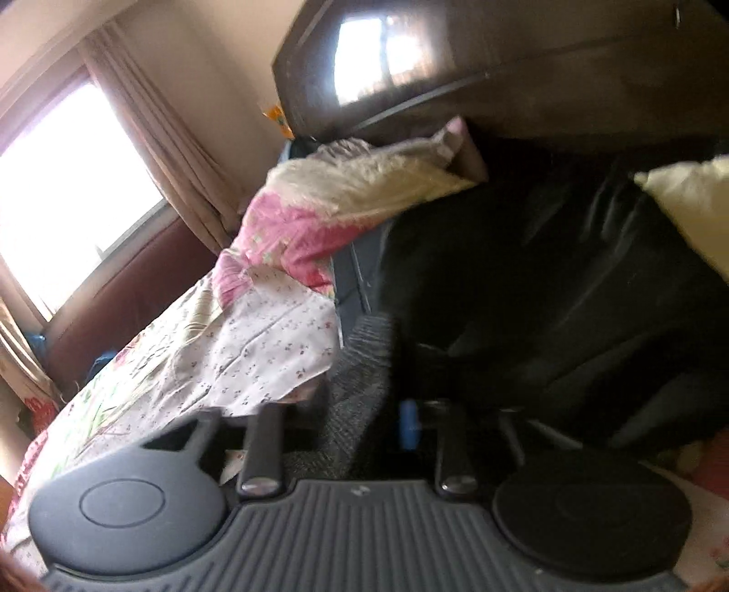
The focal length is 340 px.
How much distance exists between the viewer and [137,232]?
6.228 feet

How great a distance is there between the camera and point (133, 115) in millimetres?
1548

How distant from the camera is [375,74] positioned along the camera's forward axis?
0.603 metres

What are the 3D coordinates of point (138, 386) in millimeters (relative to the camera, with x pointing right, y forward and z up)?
(-494, 630, -180)

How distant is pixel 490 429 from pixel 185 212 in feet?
7.134

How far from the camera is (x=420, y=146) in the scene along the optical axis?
51.6 cm

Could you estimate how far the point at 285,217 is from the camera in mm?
643

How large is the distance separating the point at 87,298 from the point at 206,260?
3.183ft

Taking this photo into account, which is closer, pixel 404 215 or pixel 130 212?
pixel 404 215

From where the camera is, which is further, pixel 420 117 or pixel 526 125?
pixel 420 117

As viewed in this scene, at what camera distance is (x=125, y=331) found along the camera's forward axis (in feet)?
6.065

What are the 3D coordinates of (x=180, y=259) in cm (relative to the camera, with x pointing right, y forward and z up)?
(-113.4, 193.0, 29.6)

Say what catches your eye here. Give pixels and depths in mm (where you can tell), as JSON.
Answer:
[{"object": "black garment", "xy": [570, 296], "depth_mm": 148}, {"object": "dark headboard", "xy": [501, 59], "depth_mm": 338}, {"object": "grey cloth", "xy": [360, 387]}]

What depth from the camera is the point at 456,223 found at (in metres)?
0.237

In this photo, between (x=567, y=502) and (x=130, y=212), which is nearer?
(x=567, y=502)

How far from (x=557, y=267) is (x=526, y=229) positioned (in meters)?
0.046

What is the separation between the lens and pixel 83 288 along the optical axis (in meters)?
1.797

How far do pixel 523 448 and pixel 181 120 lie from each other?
2.382 metres
